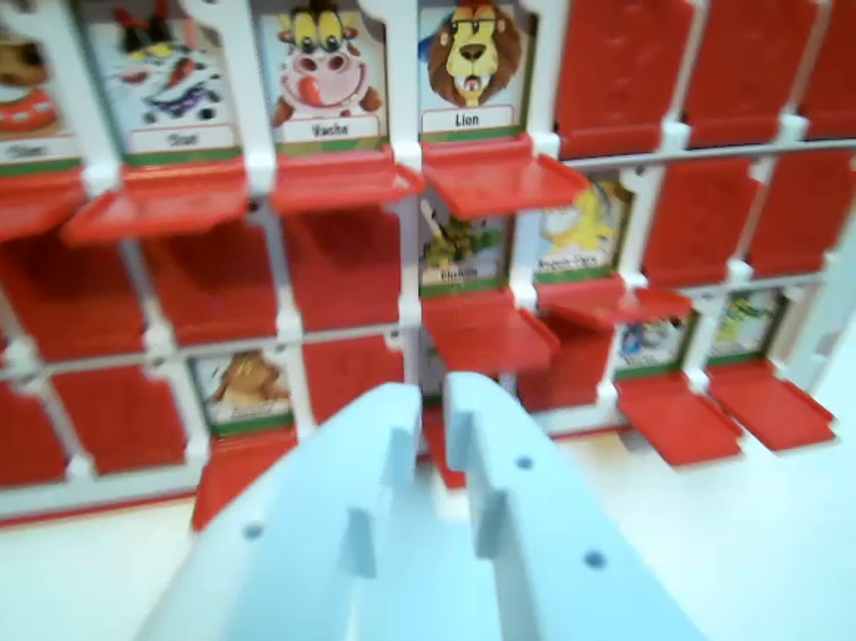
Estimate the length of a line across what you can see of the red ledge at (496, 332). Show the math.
True span ~ 2.7 cm
Edge pixels: (434, 341), (545, 326)
Span in pixels = sqrt((545 - 434)**2 + (341 - 326)**2) = 112 px
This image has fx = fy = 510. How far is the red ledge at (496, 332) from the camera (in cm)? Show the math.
Distance from the camera = focal length * true span / span in pixels = 510 * 2.7 / 112 = 12.3 cm
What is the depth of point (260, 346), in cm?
13.2
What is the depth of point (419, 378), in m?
0.150
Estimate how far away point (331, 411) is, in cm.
14.9
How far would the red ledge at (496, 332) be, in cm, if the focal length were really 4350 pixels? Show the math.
Distance from the camera = focal length * true span / span in pixels = 4350 * 2.7 / 112 = 104.9 cm
